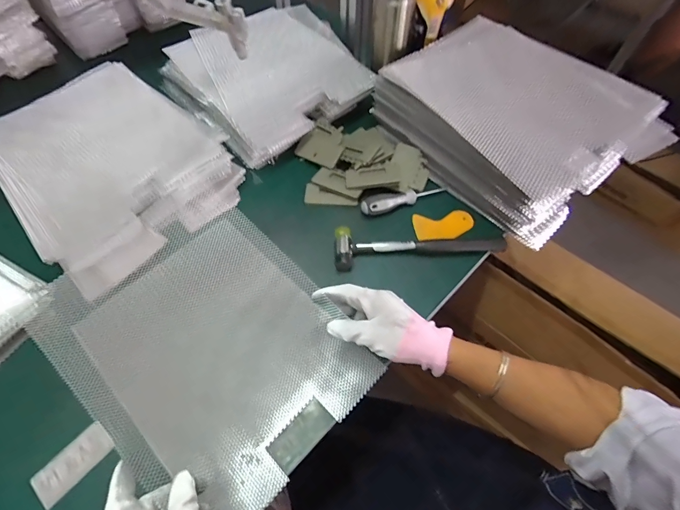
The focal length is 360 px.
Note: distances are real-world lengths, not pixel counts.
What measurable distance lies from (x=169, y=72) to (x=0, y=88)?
14.66 inches

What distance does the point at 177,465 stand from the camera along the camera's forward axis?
0.394 m

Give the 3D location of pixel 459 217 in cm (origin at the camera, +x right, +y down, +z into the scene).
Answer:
(18.6, -5.9, 56.0)

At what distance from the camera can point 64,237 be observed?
1.556 feet

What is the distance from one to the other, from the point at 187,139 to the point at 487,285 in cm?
54.6

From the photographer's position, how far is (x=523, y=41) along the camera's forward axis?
0.637m

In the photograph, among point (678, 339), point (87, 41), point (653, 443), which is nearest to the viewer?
point (653, 443)

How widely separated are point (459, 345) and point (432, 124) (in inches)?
13.14

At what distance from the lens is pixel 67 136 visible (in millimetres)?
564

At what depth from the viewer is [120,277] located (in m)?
0.495

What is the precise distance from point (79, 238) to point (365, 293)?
0.391 metres

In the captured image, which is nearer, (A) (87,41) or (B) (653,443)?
(B) (653,443)

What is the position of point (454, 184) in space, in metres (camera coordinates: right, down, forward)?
(0.183, -0.112, 0.576)

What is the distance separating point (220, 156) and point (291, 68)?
0.720 ft

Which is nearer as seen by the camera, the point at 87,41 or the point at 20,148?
the point at 20,148

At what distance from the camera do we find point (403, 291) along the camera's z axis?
53.3 centimetres

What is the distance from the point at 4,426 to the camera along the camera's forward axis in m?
0.423

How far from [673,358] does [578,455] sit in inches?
16.60

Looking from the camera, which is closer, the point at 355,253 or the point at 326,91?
the point at 355,253

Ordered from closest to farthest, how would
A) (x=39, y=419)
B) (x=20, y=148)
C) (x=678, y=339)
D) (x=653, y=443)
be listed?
1. (x=653, y=443)
2. (x=39, y=419)
3. (x=20, y=148)
4. (x=678, y=339)

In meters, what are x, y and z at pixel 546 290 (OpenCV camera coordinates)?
(0.393, 0.068, 0.686)

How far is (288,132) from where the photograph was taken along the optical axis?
1.927ft

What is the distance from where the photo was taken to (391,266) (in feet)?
1.735
